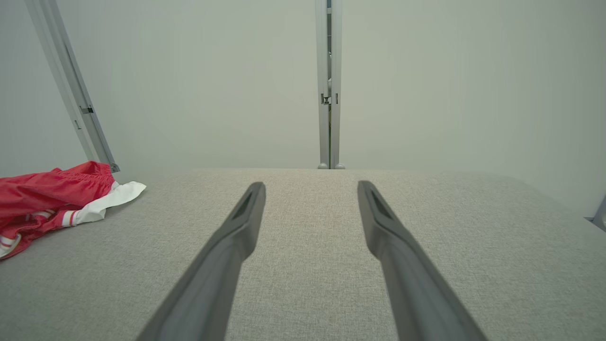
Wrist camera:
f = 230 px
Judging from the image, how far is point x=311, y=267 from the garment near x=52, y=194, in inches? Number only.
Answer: 16.8
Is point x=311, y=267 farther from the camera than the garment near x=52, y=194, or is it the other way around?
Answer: garment near x=52, y=194
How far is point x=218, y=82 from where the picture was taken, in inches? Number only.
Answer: 33.2
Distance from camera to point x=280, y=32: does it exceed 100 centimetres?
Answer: No
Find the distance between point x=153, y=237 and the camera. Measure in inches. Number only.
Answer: 13.5
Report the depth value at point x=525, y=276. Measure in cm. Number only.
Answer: 25.3
